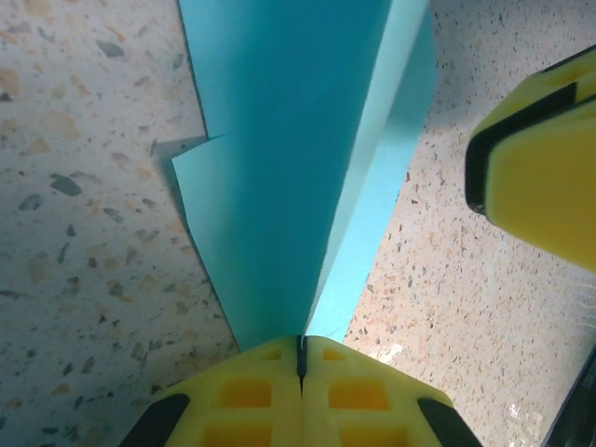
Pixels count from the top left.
Is pixel x=448, y=155 farther from the camera than pixel x=23, y=270?
Yes.
Which would the camera see as farther away: pixel x=93, y=22 or pixel x=422, y=176?
That would be pixel x=422, y=176.
depth from camera for the paper at x=279, y=168
Roughly is fine.
About 9cm from the camera.
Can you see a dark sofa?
No.
